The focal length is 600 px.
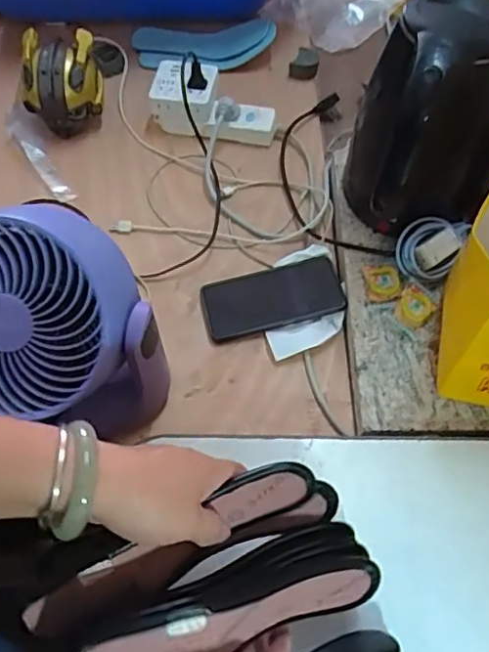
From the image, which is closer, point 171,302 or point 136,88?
point 171,302

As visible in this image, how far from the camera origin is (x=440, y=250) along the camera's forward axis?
0.65m

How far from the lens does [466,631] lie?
0.51 m

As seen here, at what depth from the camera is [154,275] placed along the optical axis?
72.9 cm

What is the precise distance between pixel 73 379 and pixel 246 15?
0.74m

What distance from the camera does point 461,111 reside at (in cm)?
56.1

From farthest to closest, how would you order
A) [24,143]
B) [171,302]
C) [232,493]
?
1. [24,143]
2. [171,302]
3. [232,493]

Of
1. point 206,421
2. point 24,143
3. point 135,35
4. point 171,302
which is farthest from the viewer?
point 135,35

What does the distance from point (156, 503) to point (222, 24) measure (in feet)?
2.79

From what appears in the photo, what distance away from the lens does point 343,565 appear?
0.44 metres

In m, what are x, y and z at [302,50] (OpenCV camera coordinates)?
(0.092, -0.436, 0.923)

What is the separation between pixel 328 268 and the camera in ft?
2.34

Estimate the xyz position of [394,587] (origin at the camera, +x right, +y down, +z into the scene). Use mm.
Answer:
(131, 228, 527)

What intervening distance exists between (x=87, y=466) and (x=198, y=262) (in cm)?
40.3

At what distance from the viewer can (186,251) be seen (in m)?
0.75

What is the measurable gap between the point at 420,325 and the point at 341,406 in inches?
4.95

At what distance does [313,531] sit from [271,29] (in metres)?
0.77

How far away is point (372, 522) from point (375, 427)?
0.10m

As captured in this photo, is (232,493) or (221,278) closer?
(232,493)

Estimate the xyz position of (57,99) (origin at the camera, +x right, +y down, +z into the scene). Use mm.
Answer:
(-248, -301, 793)

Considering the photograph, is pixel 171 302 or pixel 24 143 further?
pixel 24 143

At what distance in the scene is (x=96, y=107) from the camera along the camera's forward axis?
2.705 ft

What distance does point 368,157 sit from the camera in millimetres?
680
